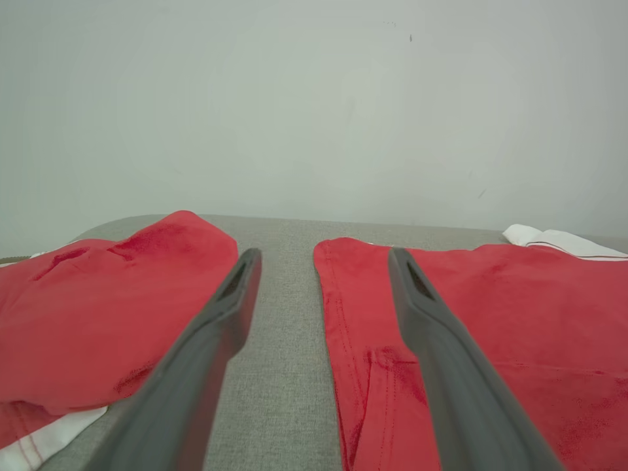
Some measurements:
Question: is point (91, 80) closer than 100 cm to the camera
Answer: yes

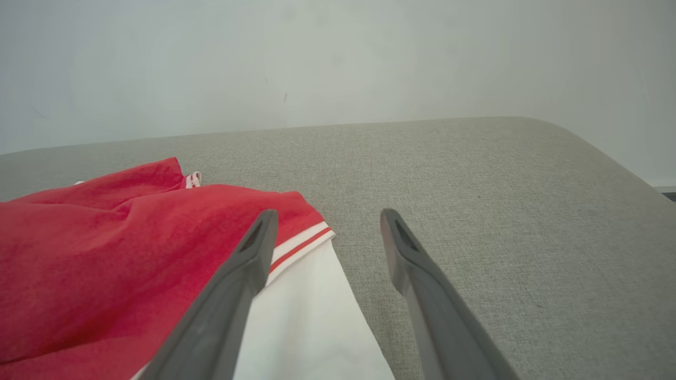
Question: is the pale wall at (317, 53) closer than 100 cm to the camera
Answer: yes

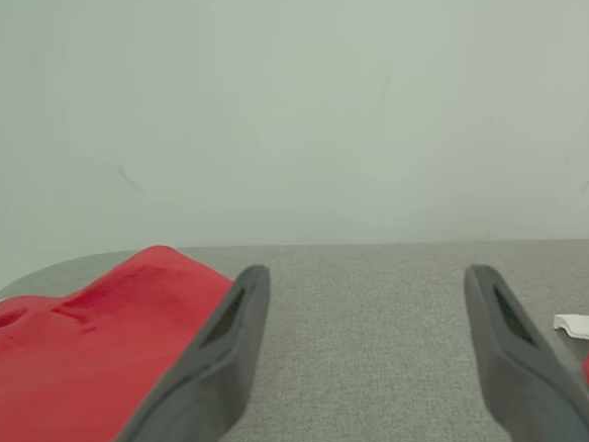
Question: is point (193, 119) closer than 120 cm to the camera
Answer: yes

